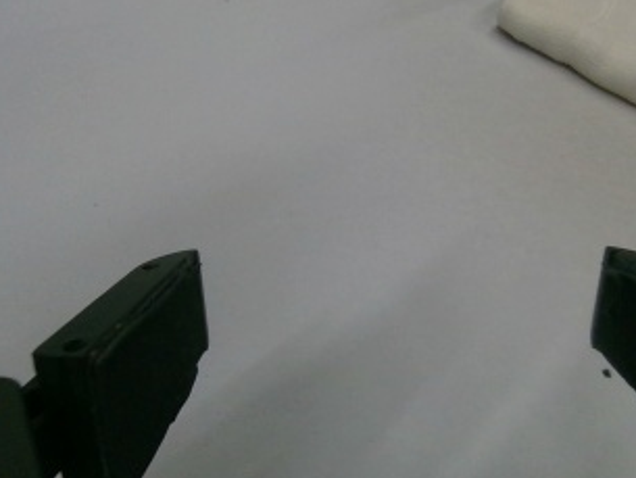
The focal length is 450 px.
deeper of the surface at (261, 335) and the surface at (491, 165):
the surface at (491, 165)
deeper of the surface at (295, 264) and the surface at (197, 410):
the surface at (295, 264)
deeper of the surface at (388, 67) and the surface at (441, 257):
the surface at (388, 67)
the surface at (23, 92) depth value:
20.0 cm
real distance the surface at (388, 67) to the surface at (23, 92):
16.3 cm
